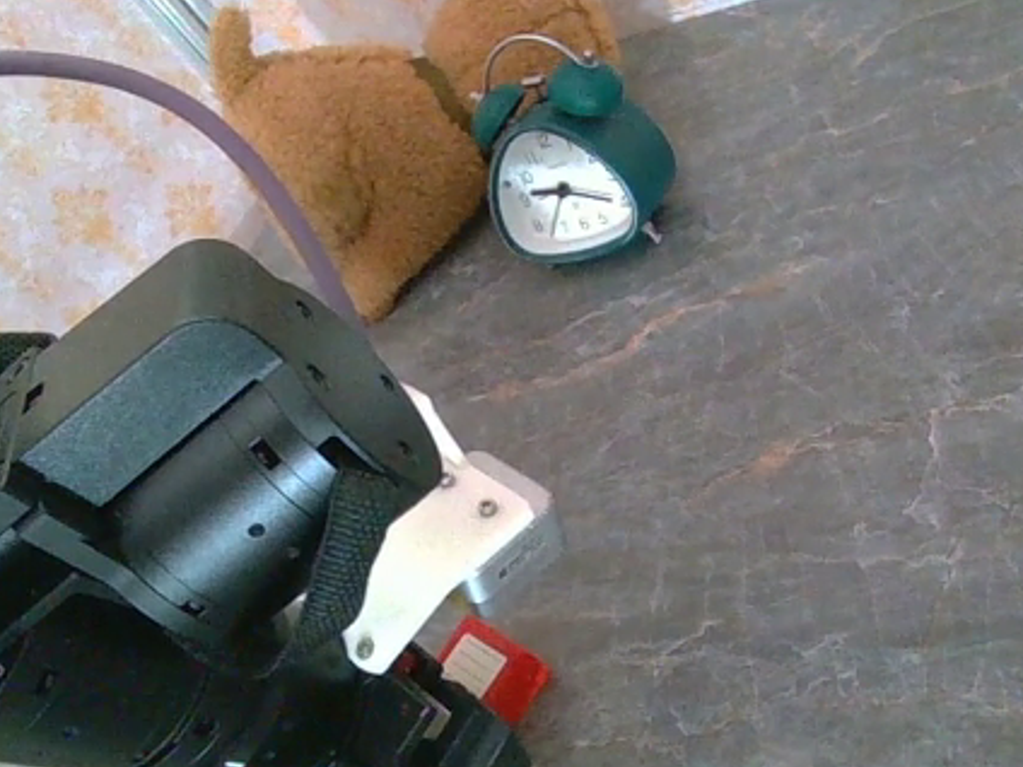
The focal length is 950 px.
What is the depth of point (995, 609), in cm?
28.9
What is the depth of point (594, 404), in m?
0.441
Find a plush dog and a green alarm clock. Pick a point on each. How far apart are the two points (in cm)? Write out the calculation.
Plush dog: at (360, 126), depth ≈ 52.5 cm
Green alarm clock: at (580, 177), depth ≈ 46.7 cm
Gap across the image ≈ 13.1 cm
Depth gap = 52.5 - 46.7 = 5.8 cm
Total distance = √(gap across the image² + depth gap²) = √(13.1² + 5.8²) = 14.3 cm
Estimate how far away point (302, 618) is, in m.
0.203
